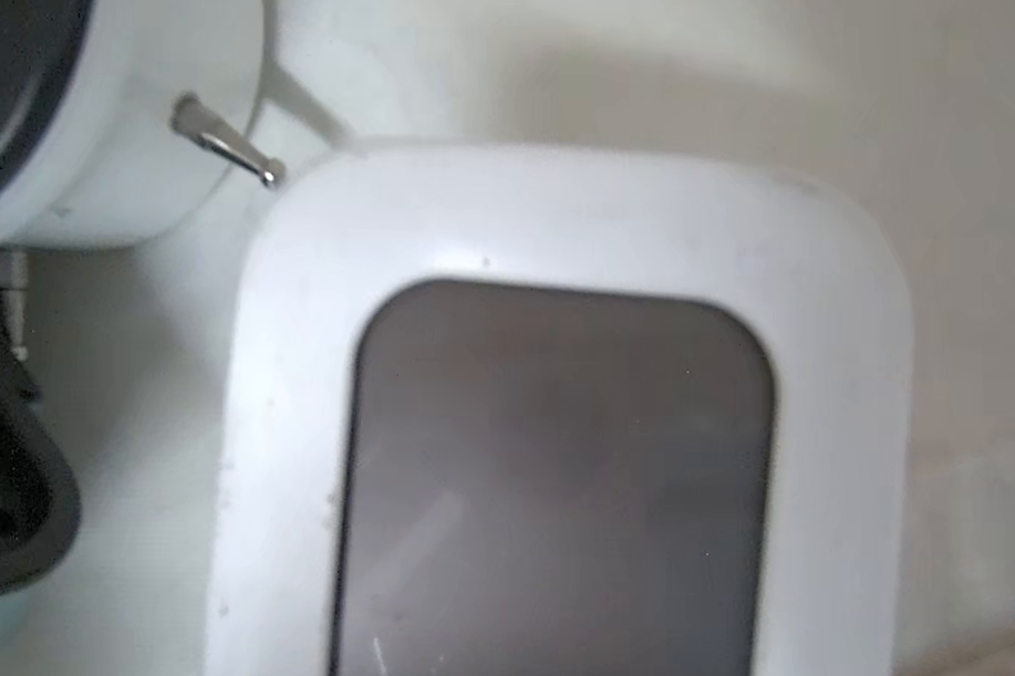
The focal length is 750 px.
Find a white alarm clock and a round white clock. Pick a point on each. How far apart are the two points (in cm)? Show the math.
White alarm clock: at (553, 583), depth: about 7.1 cm
Round white clock: at (104, 41), depth: about 8.5 cm
Gap in the image plane: about 7.5 cm
Depth gap = 8.5 - 7.1 = 1.4 cm
Total distance = sqrt(gap in the image plane^2 + depth gap^2) = sqrt(7.5^2 + 1.4^2) = 7.6 cm
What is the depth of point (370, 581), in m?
0.073
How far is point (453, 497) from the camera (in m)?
0.072
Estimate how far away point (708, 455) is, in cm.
7.1
